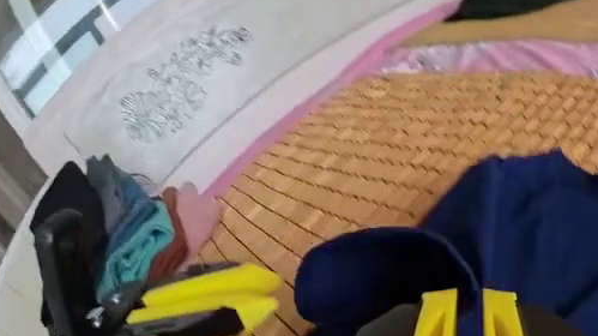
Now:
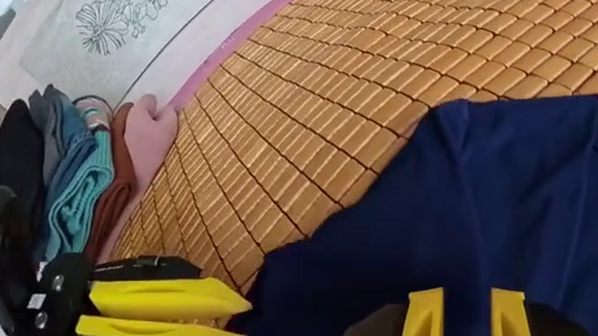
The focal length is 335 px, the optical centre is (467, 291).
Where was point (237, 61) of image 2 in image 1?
[272, 159]
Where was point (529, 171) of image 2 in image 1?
[526, 200]
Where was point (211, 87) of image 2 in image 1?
[249, 178]
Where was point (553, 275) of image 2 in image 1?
[553, 252]
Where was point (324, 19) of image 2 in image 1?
[347, 125]
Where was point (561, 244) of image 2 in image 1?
[555, 235]
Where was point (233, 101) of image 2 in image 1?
[277, 187]
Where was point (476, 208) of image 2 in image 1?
[496, 226]
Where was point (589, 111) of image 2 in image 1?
[555, 159]
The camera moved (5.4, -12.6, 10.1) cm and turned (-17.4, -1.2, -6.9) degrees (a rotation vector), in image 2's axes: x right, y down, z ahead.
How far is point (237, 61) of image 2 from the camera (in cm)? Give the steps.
Match in image 1: (272, 159)
Lens distortion: too large to triangulate
Depth ~ 52.4 cm
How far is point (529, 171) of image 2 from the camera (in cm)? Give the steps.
Match in image 1: (526, 200)
Lens distortion: small
Without the rotation = (526, 200) rotated by (17.4, 1.2, 6.9) degrees = (561, 86)
Shift in y = 86 - 171 = -85 px
Pixels from centre = 86 - 291 = -205 px
Depth = (focal length * move down - pixels from centre * move ahead) / shift = (335 * (-12.6) - (-205) * 10.1) / (-85) = (-4221 - (-2070.5)) / (-85) = -2150.5 / (-85) = 25.3 cm
